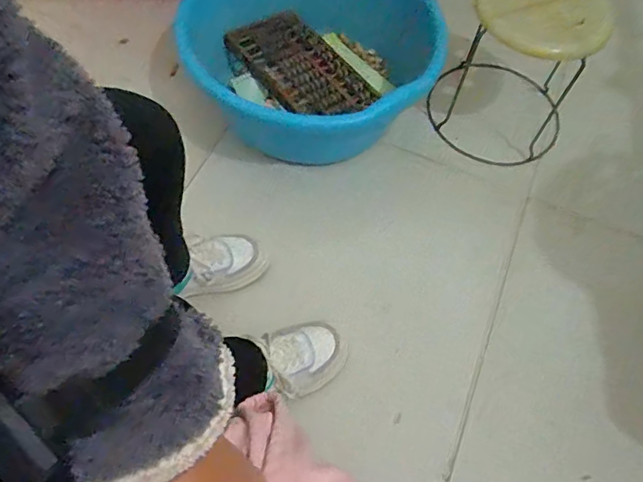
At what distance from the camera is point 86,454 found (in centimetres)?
26.9

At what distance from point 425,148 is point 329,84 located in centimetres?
23.2

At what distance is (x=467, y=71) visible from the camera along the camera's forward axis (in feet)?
3.655

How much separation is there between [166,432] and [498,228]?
833 millimetres

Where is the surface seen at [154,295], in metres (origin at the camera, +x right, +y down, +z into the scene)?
(-0.087, 0.029, 0.270)

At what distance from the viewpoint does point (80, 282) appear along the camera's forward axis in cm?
24.1

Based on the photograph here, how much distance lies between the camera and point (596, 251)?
1013 mm

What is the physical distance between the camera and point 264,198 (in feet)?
3.342

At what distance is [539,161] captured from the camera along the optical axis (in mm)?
1027

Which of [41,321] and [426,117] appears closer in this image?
[41,321]

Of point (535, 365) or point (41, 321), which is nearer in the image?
point (41, 321)

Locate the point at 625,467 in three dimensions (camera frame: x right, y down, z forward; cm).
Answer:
(45.5, 33.8, 77.1)

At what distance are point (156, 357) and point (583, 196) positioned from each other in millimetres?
991

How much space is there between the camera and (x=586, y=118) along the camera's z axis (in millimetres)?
1081

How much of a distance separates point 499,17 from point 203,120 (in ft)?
1.902

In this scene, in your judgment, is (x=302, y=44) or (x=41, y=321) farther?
(x=302, y=44)

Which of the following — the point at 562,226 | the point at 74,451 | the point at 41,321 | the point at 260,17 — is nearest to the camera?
the point at 41,321

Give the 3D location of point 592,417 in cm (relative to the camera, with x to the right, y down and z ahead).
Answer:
(43.6, 28.4, 82.9)

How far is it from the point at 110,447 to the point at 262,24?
1016 mm

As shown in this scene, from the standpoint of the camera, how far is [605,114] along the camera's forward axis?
1.095 metres

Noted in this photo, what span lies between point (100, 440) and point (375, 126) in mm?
703

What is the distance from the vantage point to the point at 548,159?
3.393ft

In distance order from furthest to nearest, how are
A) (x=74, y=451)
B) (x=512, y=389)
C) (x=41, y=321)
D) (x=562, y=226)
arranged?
(x=562, y=226) → (x=512, y=389) → (x=74, y=451) → (x=41, y=321)
